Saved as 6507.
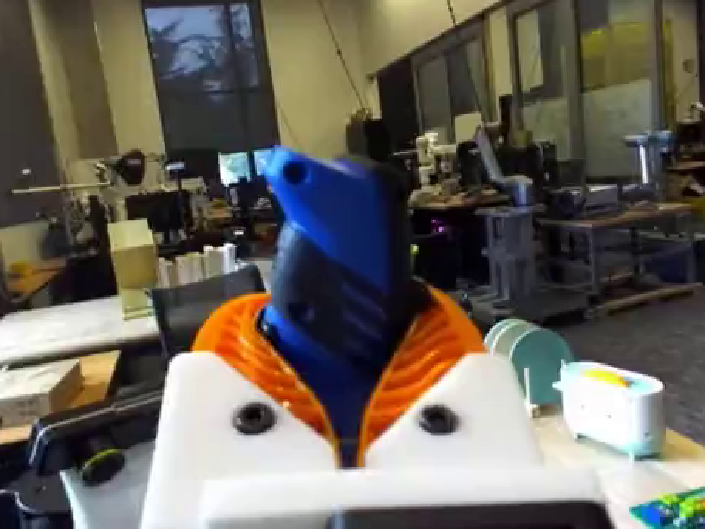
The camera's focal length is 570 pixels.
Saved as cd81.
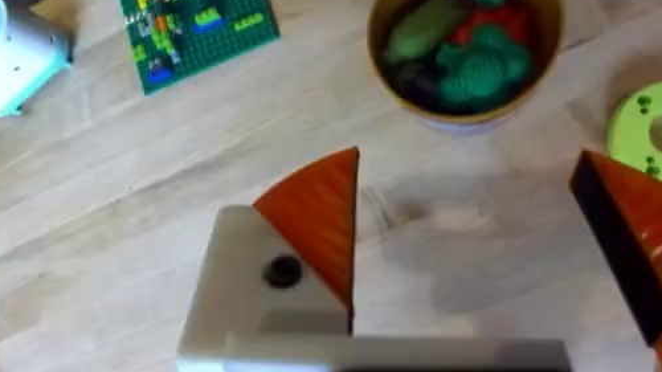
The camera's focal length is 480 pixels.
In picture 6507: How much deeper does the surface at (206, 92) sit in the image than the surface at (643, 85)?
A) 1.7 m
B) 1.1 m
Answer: B) 1.1 m
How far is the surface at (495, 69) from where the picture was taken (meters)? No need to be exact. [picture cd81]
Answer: 0.3 m.
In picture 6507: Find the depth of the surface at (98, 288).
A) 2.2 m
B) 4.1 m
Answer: B) 4.1 m
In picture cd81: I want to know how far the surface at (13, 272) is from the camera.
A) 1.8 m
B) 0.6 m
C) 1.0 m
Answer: B) 0.6 m
